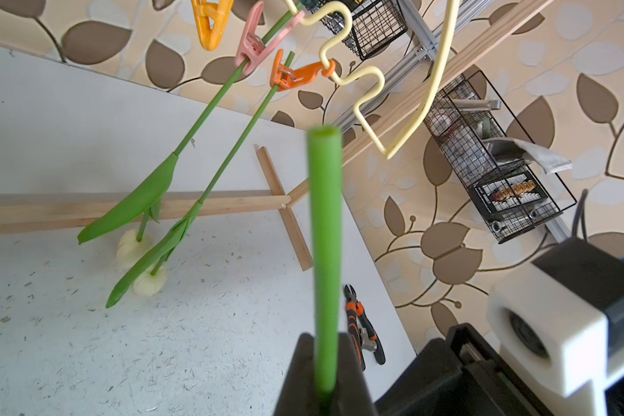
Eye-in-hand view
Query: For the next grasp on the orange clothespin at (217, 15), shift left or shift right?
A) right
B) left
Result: B
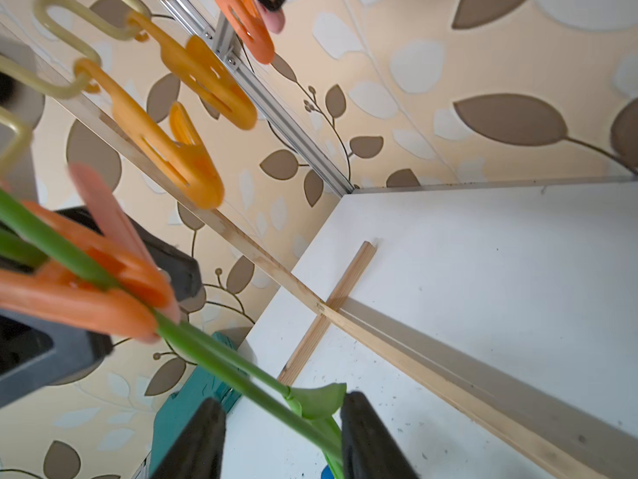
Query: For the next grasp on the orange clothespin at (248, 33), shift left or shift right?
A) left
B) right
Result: A
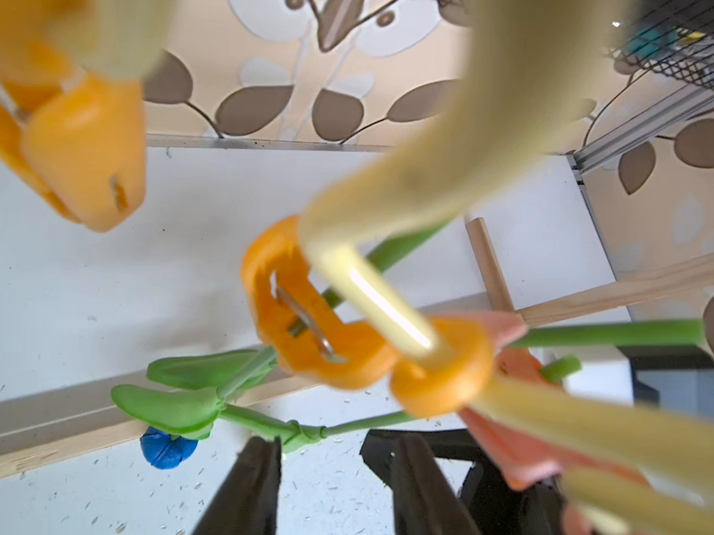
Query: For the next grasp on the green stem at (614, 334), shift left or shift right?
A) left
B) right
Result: B
